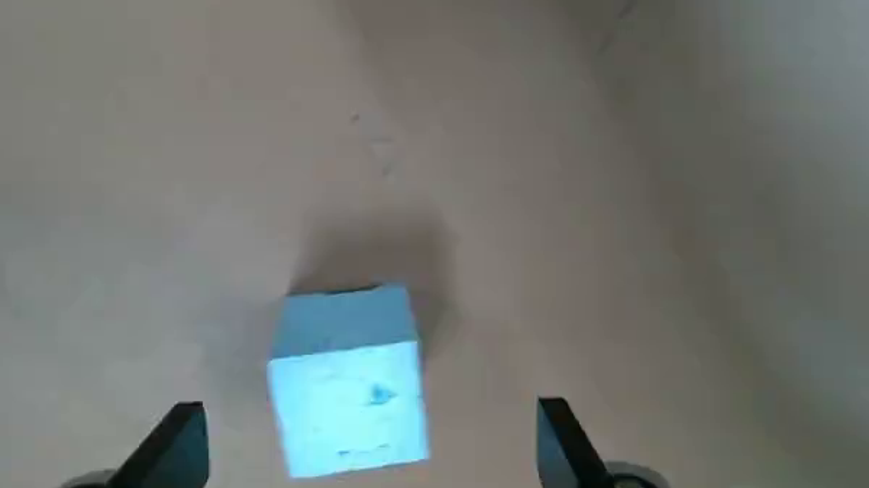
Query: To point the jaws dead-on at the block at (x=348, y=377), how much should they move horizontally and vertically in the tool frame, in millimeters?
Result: 16 mm to the left, 25 mm down
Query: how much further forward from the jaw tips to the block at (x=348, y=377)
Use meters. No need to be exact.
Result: about 0.08 m
